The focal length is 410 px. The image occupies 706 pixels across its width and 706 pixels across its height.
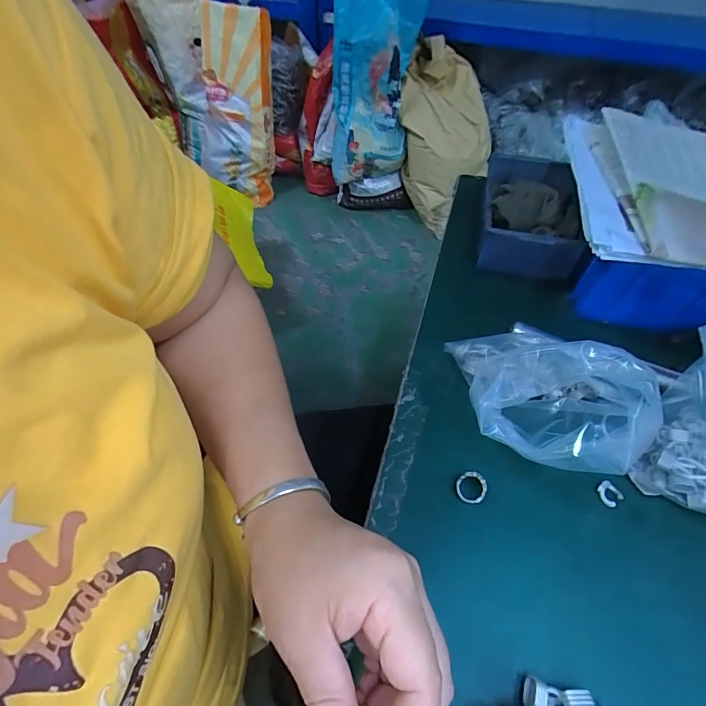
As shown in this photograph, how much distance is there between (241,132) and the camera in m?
1.826

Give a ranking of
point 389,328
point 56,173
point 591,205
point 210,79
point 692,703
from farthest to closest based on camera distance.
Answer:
point 210,79, point 389,328, point 591,205, point 692,703, point 56,173

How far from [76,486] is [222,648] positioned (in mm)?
212

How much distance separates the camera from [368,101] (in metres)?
1.680

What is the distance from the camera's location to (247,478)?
216mm

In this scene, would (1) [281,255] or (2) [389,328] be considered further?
(1) [281,255]

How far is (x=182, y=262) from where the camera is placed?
0.689ft

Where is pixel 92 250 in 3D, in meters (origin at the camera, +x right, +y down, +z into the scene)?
(-0.095, -0.037, 0.152)

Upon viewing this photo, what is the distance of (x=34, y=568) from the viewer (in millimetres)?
138

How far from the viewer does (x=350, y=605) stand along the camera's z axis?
166 mm

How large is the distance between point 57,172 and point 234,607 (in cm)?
29.8

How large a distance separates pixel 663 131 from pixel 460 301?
23.1 centimetres

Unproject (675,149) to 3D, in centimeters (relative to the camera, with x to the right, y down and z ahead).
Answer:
(28.4, -17.9, 36.6)

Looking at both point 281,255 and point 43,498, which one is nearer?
point 43,498

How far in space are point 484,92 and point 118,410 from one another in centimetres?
176.8

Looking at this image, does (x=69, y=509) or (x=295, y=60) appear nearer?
(x=69, y=509)

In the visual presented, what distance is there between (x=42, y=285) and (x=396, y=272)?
140.9 cm

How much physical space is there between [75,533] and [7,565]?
0.019 m

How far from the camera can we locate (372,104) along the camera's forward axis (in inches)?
65.97

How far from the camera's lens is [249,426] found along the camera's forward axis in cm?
23.5

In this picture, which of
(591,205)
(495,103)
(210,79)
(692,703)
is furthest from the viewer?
(210,79)

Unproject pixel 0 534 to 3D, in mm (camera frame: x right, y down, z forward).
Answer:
(-111, 57, 131)

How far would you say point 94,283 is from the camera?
0.157 m
